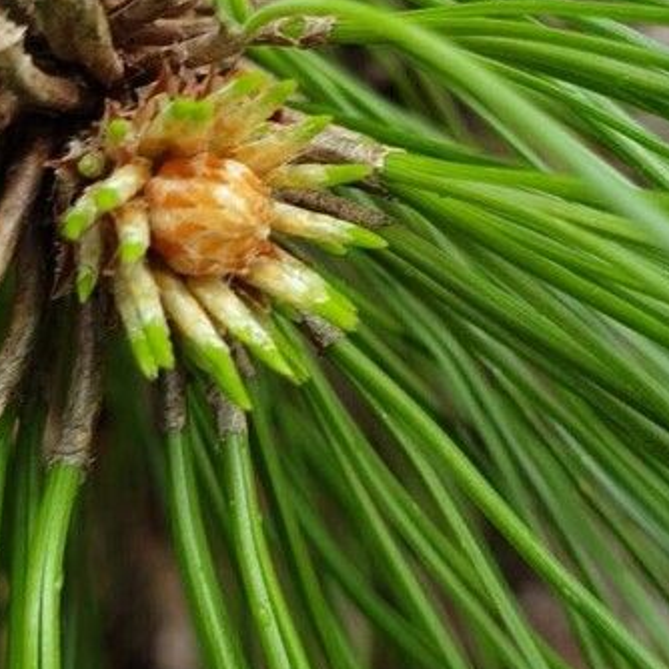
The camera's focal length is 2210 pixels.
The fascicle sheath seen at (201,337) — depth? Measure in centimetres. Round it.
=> approx. 19 centimetres
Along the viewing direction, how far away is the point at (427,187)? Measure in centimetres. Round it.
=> approx. 20 centimetres
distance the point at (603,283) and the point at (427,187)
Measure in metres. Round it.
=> approx. 0.02 metres
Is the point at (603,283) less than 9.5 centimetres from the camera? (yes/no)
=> no
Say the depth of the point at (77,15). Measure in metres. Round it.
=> approx. 0.19 metres
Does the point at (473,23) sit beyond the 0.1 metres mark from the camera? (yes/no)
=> yes
